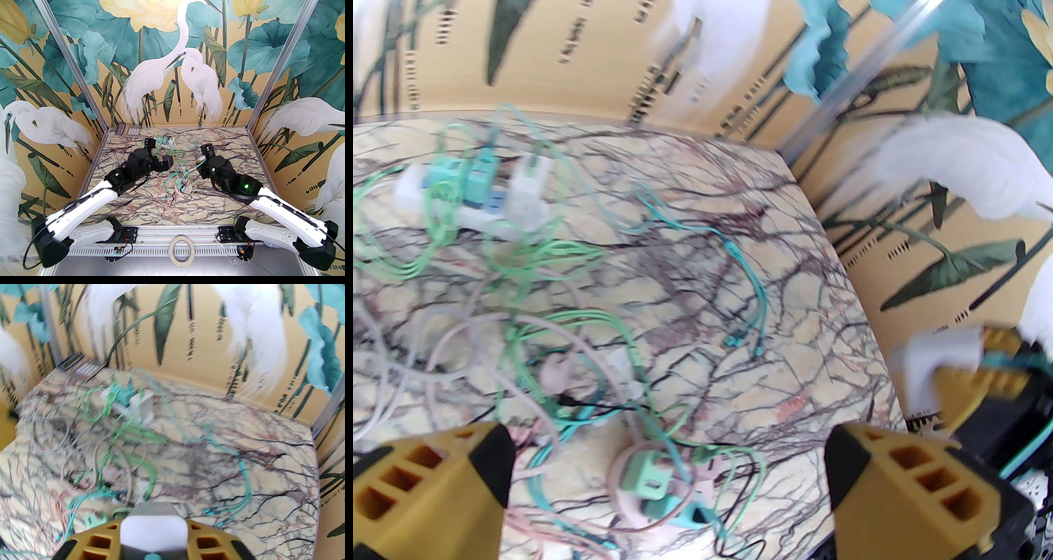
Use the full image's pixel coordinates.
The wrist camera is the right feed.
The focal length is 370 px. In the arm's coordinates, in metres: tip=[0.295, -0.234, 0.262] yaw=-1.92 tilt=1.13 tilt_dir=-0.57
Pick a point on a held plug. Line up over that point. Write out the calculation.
Held plug: pixel (934, 360)
Spot straight below the gripper: (536, 466)
Error right in the image ≈ 0.166 m
Error up in the image ≈ 0.030 m
Image right, in the arm's axes = (cos(yaw), sin(yaw)) = (cos(-1.92), sin(-1.92)) = (-0.342, -0.940)
Image up, in the arm's axes = (-sin(yaw), cos(yaw)) = (0.940, -0.342)
Move = error right × image right + error up × image up = 0.166 × (-0.342, -0.940) + 0.030 × (0.940, -0.342) = (-0.029, -0.166) m
Goal = tip + move = (0.295, -0.234) + (-0.029, -0.166) = (0.266, -0.400) m
Distance to move = √((-0.029)² + (-0.166)²) = 0.169 m
Lined up to begin with (within 0.02 m)? 0.169 ≥ 0.02, so no
